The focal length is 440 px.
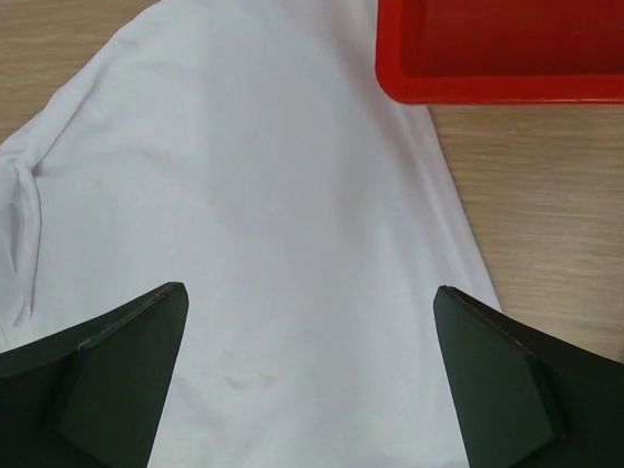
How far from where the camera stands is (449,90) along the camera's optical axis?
0.736ft

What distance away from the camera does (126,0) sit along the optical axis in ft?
1.170

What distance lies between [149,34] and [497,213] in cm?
30.6

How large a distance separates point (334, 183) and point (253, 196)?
0.223ft

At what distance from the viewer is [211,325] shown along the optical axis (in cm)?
38.3

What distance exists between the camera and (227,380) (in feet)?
1.270

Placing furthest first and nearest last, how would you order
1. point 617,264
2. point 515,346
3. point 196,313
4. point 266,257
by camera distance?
1. point 196,313
2. point 266,257
3. point 617,264
4. point 515,346

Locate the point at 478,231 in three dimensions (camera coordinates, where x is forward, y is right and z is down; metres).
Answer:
(0.305, 0.117, -0.002)

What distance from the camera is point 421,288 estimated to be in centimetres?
32.3

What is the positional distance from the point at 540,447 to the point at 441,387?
0.270m

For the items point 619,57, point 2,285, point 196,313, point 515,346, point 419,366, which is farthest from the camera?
point 2,285

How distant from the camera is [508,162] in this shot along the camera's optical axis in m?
0.292

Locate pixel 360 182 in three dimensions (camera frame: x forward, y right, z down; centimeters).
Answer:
(32.4, 3.6, -3.8)

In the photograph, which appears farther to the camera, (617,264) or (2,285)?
(2,285)

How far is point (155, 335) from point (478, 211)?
0.246 metres

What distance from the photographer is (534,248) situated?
296 mm

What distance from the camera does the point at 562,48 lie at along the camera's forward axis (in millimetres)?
269

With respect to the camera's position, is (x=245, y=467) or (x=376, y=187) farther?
(x=245, y=467)

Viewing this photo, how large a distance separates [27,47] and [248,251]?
0.276 meters

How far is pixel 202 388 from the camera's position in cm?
39.7

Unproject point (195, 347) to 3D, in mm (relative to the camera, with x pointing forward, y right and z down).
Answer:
(392, -105, 103)

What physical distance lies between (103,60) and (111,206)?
12.6 centimetres

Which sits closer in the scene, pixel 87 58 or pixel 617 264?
pixel 617 264
